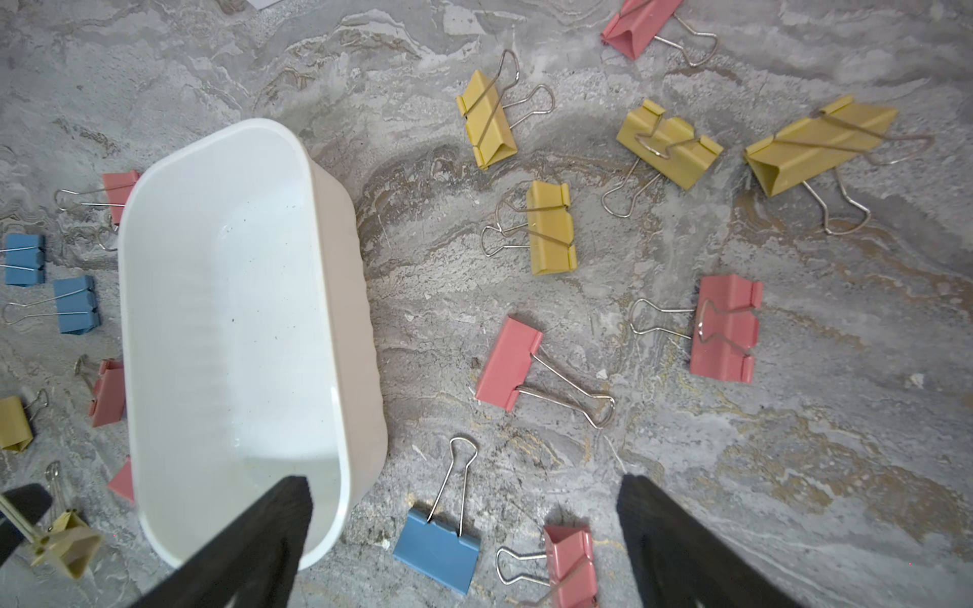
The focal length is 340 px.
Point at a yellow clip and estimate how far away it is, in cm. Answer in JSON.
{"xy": [664, 140], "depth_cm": 18.5}
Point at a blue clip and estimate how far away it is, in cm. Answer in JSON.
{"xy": [434, 547], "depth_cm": 21.6}
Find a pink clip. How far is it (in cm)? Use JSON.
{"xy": [106, 408], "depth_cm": 30.7}
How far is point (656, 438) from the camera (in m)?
0.196
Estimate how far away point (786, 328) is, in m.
0.183
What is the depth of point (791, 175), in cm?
17.6
